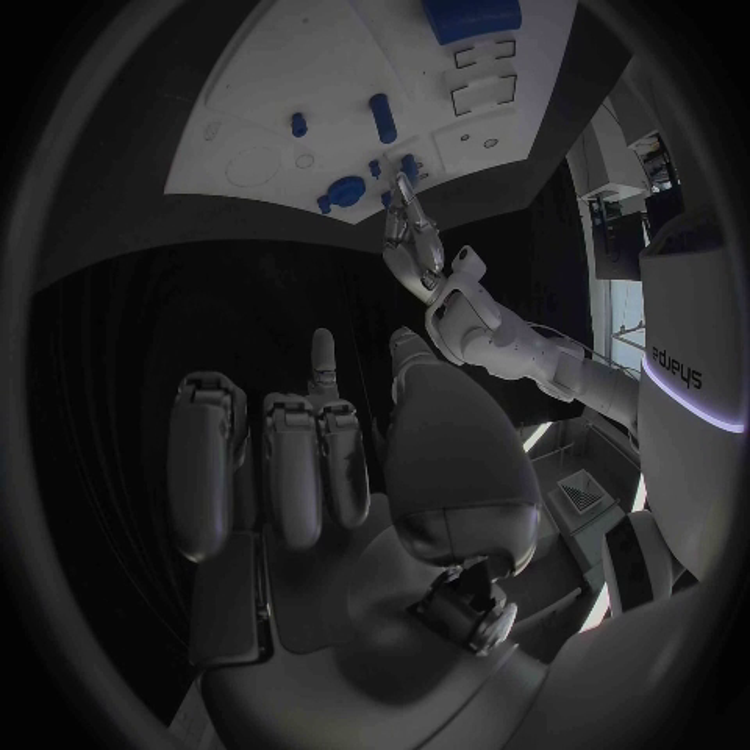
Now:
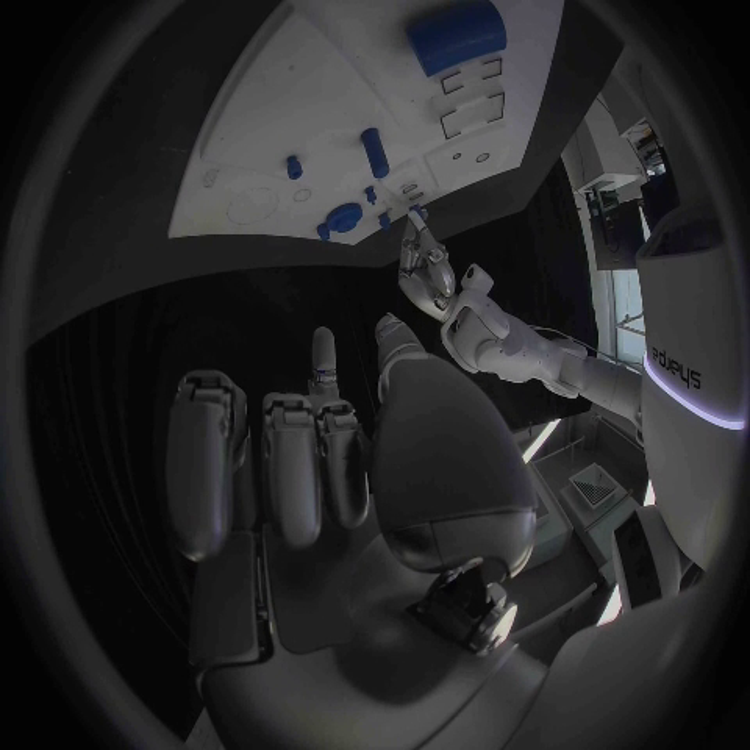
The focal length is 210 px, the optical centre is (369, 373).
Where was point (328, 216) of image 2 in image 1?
[330, 188]
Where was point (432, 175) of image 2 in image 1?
[438, 156]
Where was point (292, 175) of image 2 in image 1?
[297, 133]
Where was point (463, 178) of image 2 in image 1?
[469, 164]
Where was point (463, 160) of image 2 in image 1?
[471, 143]
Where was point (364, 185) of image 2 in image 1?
[369, 158]
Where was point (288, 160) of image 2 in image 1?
[293, 117]
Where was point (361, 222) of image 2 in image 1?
[363, 199]
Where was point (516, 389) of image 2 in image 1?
[507, 387]
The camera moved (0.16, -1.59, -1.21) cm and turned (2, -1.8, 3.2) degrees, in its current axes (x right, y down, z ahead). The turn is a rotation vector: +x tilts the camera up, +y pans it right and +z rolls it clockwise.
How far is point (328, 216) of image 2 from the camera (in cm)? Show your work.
Same point in image 1: (330, 188)
Lens distortion: too large to triangulate
Depth ≈ 29.3 cm
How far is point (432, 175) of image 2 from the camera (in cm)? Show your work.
Same point in image 1: (438, 156)
Lens distortion: too large to triangulate
Depth ≈ 26.0 cm
